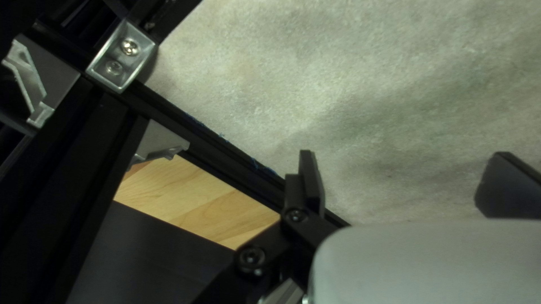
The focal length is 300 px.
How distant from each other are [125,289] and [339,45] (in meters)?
0.482

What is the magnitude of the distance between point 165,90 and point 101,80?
0.036 meters

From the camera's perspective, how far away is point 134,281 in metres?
0.478

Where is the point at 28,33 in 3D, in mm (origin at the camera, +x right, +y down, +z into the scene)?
(-114, -56, 141)

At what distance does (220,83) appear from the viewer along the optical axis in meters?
0.178

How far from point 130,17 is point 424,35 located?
14.6 cm

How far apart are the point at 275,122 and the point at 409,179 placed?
0.126 m

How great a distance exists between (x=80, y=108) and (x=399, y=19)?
160mm

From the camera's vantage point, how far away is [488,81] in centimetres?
16.9

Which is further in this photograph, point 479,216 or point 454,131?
point 479,216

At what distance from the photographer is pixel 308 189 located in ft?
0.378

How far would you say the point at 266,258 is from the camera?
3.77 inches

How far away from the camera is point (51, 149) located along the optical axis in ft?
0.430

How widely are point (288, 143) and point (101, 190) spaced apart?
12.3 centimetres

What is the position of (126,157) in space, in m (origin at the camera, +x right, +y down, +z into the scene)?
(-0.074, 0.002, 0.155)

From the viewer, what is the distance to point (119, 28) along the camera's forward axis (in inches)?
5.87

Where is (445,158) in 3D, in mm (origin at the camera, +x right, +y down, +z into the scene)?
(129, 4, 223)

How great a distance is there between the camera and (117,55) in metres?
0.158

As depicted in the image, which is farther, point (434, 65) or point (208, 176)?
point (208, 176)

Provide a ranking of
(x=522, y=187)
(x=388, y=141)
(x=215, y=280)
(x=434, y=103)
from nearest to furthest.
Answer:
1. (x=215, y=280)
2. (x=522, y=187)
3. (x=434, y=103)
4. (x=388, y=141)

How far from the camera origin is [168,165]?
24.9 cm

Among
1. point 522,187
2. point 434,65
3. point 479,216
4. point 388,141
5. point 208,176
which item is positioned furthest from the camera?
point 479,216

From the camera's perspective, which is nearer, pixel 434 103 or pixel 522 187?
pixel 522 187
